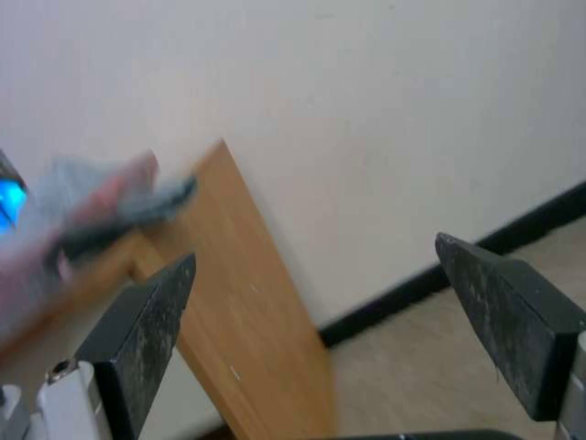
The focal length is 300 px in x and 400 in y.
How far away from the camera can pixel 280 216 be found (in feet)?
2.152

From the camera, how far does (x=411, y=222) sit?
26.20 inches

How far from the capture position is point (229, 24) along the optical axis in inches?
21.01

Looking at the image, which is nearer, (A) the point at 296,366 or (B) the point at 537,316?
(B) the point at 537,316

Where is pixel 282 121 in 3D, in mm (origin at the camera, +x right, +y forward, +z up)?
(-23, 590, 148)

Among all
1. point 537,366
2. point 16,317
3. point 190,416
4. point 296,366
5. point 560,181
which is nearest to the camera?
point 537,366

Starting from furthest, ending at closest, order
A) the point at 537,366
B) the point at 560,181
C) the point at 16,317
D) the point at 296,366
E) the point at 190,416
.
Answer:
1. the point at 560,181
2. the point at 296,366
3. the point at 190,416
4. the point at 16,317
5. the point at 537,366

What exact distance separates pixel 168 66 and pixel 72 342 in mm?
405

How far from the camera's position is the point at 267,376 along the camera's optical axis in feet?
1.382

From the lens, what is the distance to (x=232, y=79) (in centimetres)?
56.4

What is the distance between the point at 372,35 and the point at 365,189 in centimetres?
22.6

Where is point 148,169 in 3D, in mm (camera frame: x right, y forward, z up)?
(-166, 335, 44)

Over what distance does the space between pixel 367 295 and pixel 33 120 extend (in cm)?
77.1

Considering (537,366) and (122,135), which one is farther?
(122,135)

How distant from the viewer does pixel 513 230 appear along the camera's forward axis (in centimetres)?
66.9

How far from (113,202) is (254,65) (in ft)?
1.184

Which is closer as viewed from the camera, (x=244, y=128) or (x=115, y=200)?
(x=115, y=200)

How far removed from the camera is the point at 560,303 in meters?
0.078

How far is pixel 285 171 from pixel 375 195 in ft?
0.649

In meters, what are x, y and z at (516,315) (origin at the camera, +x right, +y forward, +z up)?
(0.061, 0.081, -0.019)

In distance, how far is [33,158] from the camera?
61.3 cm

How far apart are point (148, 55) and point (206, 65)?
4.25 inches

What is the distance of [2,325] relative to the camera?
26.0 cm
